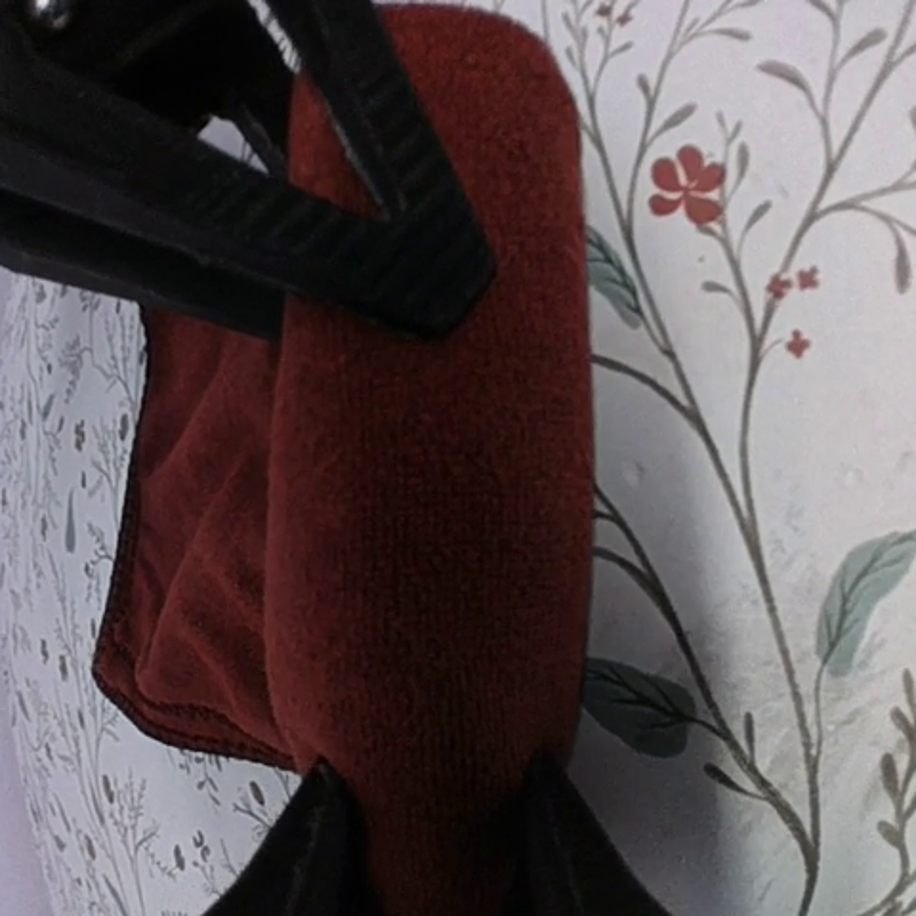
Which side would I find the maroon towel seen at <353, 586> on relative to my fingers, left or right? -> left
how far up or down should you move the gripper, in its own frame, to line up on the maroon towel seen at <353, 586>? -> 1.5 inches up
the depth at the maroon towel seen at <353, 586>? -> ~3.1 inches
